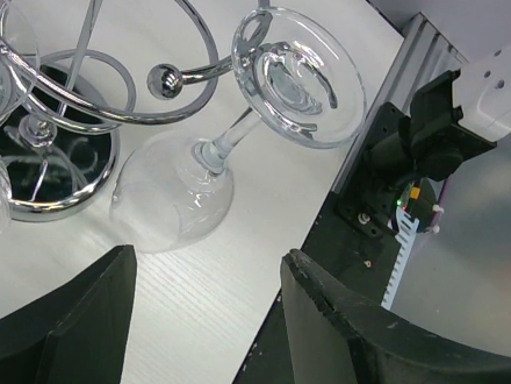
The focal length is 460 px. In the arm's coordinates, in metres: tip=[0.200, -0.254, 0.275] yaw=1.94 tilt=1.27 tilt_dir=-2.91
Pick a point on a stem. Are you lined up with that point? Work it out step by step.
Stem: pixel (214, 151)
Where the gripper would land if it went straight down: (81, 330)
Error right in the image ≈ 0.038 m
Error up in the image ≈ 0.083 m
Image right, in the arm's axes = (cos(yaw), sin(yaw)) = (cos(1.94), sin(1.94)) = (-0.361, 0.933)
Image up, in the arm's axes = (-sin(yaw), cos(yaw)) = (-0.933, -0.361)
Move = error right * image right + error up * image up = 0.038 * (-0.361, 0.933) + 0.083 * (-0.933, -0.361) = (-0.091, 0.005) m
New position = tip + move = (0.200, -0.254) + (-0.091, 0.005) = (0.109, -0.249) m
Distance to move = sqrt((-0.091)^2 + 0.005^2) = 0.091 m
Lined up (within 0.02 m)? 0.091 >= 0.02, so no
